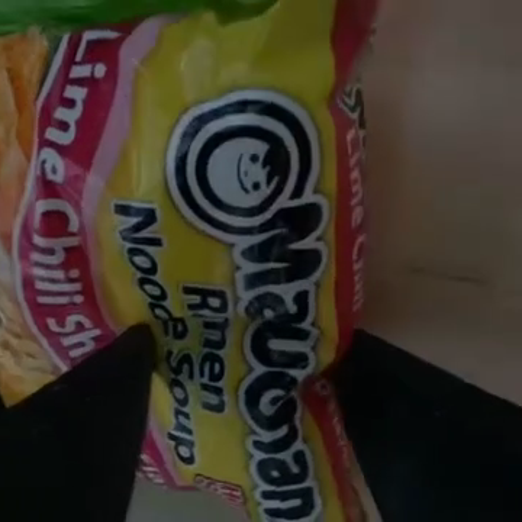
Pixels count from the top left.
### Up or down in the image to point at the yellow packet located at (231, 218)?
up

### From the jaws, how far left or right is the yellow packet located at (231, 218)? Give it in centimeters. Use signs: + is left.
0.6

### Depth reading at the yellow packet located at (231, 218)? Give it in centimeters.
8.1

